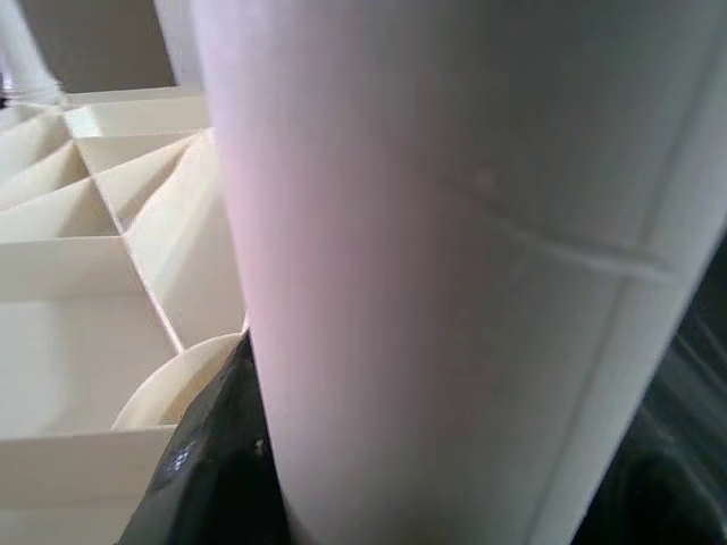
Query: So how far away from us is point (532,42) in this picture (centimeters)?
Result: About 3.5 cm.
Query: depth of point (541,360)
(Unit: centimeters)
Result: About 4.9 cm.
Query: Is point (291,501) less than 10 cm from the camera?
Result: Yes.
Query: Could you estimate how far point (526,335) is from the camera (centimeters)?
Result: About 4.7 cm.
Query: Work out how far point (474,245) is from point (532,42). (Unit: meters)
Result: About 0.017 m.
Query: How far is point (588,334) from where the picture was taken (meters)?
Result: About 0.050 m.
